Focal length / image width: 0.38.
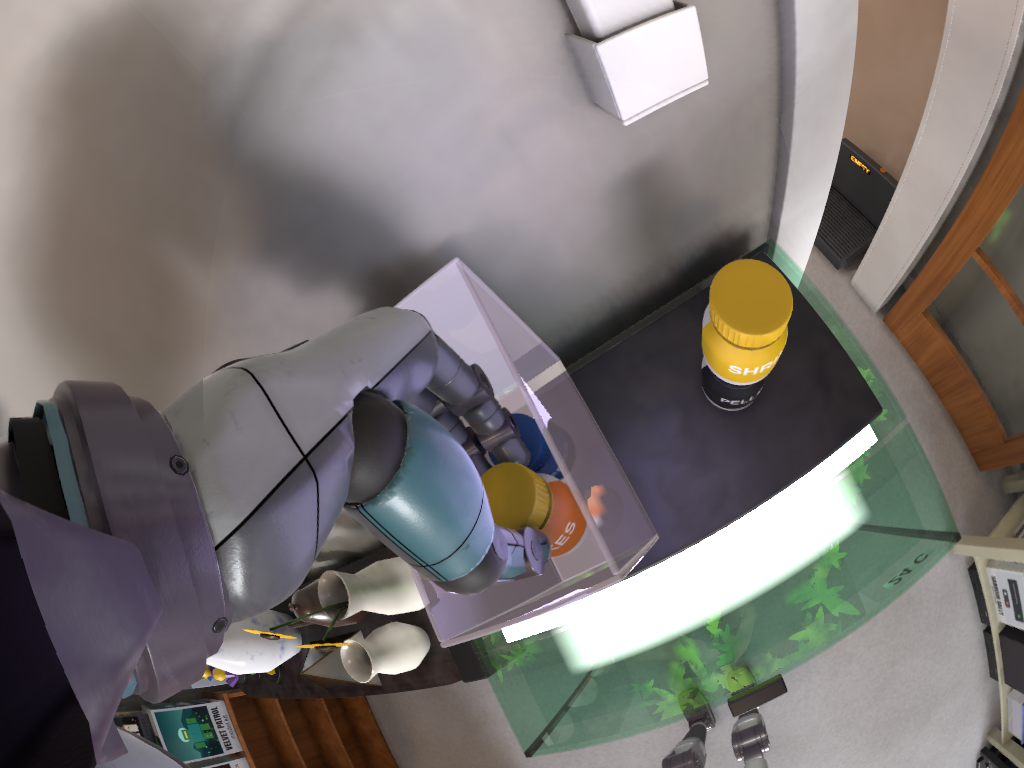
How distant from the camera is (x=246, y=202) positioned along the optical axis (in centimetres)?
14.6

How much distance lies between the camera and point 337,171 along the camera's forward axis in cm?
15.7

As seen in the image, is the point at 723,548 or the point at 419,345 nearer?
the point at 419,345

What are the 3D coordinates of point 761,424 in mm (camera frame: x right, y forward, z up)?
(193, 262, -31)

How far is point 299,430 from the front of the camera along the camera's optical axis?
2.89 inches

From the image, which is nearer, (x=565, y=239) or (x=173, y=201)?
(x=173, y=201)

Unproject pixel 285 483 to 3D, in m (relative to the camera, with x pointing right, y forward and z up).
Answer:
(-0.043, 0.065, -0.019)

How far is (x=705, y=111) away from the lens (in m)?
0.20

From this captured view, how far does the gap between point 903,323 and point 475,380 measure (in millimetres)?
1725

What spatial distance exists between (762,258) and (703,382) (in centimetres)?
14.3

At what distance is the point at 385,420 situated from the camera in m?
0.09

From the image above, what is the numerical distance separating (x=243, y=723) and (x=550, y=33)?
98.33 inches

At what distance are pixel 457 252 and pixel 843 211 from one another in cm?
193.9

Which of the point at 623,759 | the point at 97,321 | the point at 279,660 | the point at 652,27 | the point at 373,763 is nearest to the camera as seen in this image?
the point at 652,27

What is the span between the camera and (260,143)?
126 millimetres

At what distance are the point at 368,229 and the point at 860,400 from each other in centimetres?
36.9

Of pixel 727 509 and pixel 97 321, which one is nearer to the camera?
pixel 97 321

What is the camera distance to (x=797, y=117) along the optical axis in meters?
0.20

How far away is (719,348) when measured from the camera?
18.8cm

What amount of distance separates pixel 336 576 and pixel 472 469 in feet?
1.76

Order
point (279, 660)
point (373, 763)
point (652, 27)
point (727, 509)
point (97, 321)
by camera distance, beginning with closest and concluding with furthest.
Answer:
point (652, 27) < point (97, 321) < point (727, 509) < point (279, 660) < point (373, 763)

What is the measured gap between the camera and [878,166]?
906 millimetres

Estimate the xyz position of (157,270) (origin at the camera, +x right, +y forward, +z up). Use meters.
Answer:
(-0.189, 0.143, 0.060)
